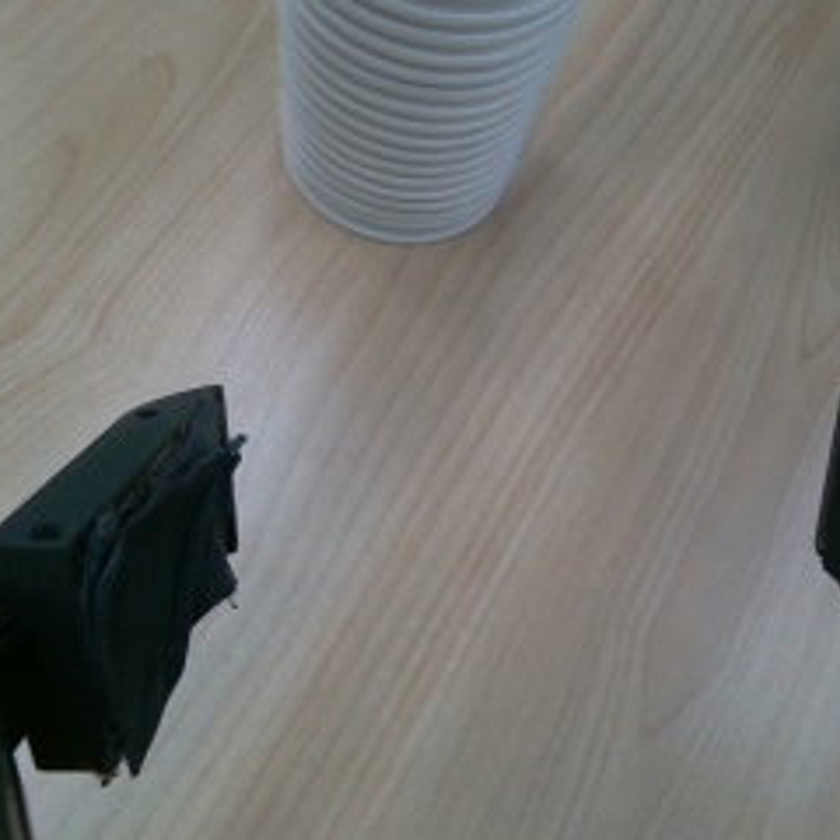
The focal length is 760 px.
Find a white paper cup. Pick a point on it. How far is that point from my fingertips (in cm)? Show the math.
Where the fingertips would meet: at (519, 433), depth ~ 11.2 cm
White paper cup: at (411, 75), depth ~ 16.9 cm
Ahead = object depth - fingertip depth = 16.9 - 11.2 = 5.7 cm
Right of the fingertips ~ -1.9 cm
Down from the fingertips ~ -7.9 cm
Distance = sqrt(ahead**2 + right**2 + down**2) = sqrt(5.7**2 + (-1.9)**2 + (-7.9)**2) = 9.9 cm
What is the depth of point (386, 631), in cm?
18.9
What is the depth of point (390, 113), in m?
0.181
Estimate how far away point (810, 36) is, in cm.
29.5
